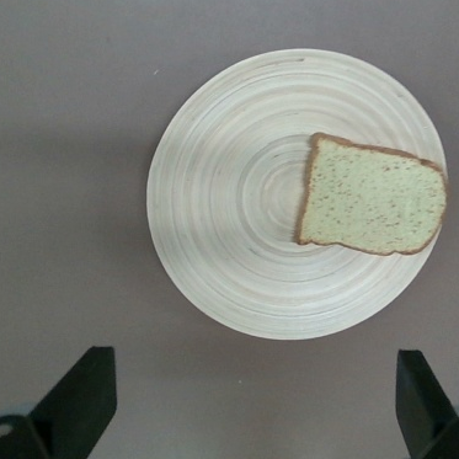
What's the z-distance of the plate at (228, 167) from the camera, in centimeters? Use a full sentence.
Along the camera's viewing axis, the plate at (228, 167) is 47.2 centimeters out.

What's the spacing between the jaw tips and the bread at (373, 198), in centimeters? Use a full sentence.
The distance separating the bread at (373, 198) from the fingertips is 32.9 centimeters.

to point at the plate at (228, 167) how must the gripper move in left right and up down
Give it in centimeters. Use a full sentence.
Lining up the fingers on the plate at (228, 167) means moving them 4.9 centimeters left and 4.6 centimeters up.

